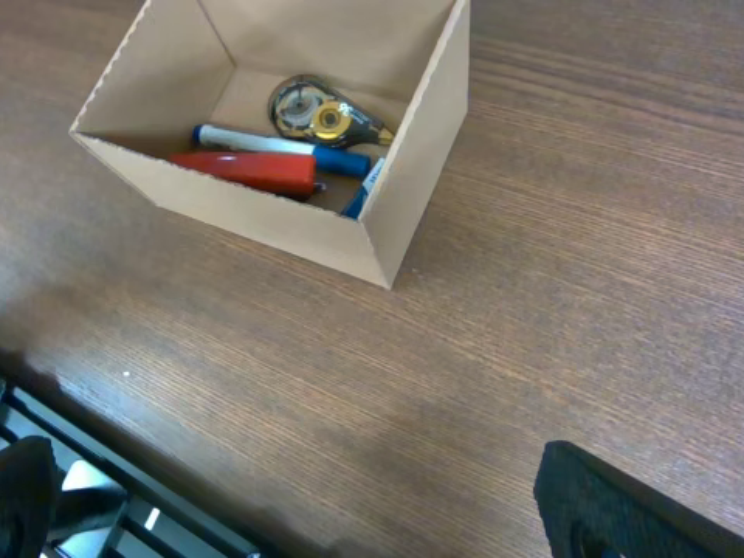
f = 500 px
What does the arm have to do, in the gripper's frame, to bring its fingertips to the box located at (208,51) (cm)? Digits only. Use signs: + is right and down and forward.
[-6.9, -6.9, +33.1]
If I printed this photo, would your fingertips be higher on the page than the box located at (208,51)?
no
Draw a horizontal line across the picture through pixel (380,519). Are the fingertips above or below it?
above
